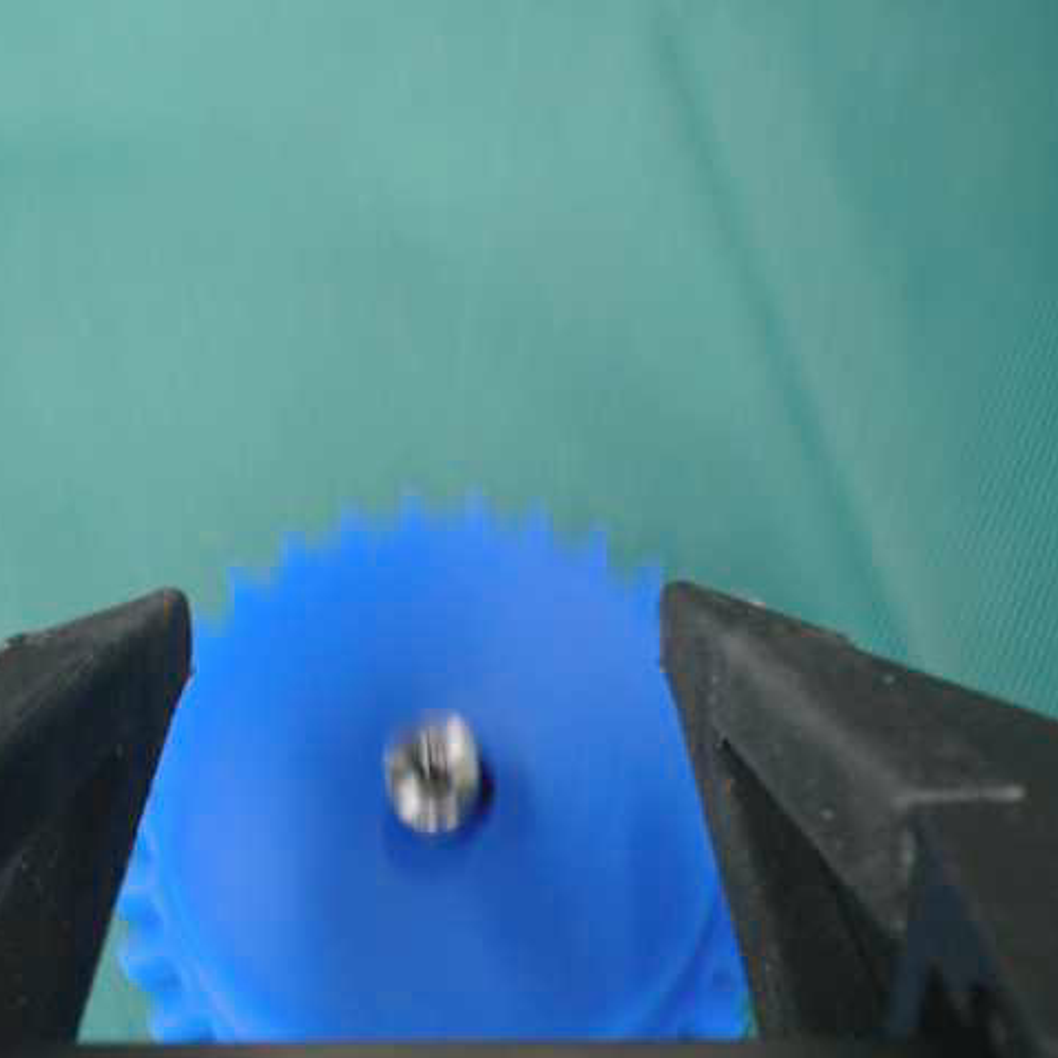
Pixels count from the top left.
To pick up the shaft at column 432, row 771, how wide is it across? No need to be exact. Answer in a sentence. The shaft at column 432, row 771 measures 11 mm across.
Quick check: how far is the gear at column 295, row 884 from the shaft at column 432, row 771? No need to be exact. Answer in a sentence. The real-world distance between the gear at column 295, row 884 and the shaft at column 432, row 771 is approximately 20 mm.
Checking: how far is the shaft at column 432, row 771 from my camera right now? No need to be exact. Answer in a sentence. The z-distance from the camera to the shaft at column 432, row 771 is 163 mm.
